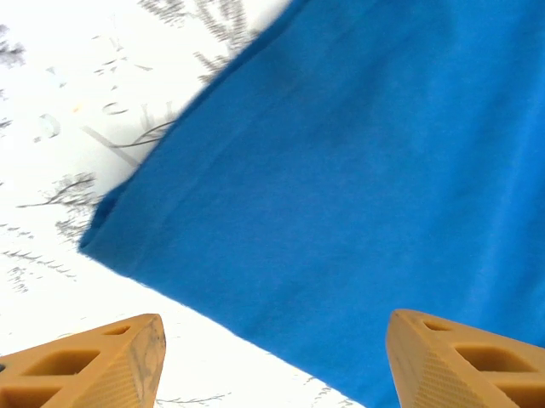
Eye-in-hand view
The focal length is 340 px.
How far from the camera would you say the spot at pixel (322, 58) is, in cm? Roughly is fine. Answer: Roughly 13 cm from the viewpoint.
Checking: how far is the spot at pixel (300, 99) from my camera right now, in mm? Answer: Estimated at 130 mm.
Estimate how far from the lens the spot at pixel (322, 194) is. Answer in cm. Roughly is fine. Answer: 15 cm, roughly.
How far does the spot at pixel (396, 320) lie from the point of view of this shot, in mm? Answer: About 88 mm.
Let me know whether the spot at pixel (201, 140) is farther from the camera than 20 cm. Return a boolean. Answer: False
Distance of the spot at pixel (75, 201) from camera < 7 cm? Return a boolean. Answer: False
